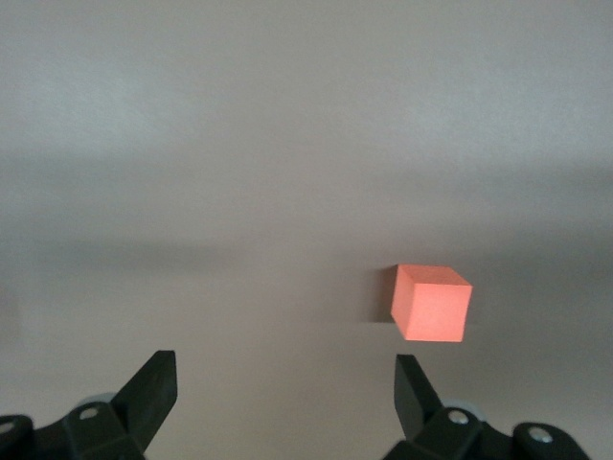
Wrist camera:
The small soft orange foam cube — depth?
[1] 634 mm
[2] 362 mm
2

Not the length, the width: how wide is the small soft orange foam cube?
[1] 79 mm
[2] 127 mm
1

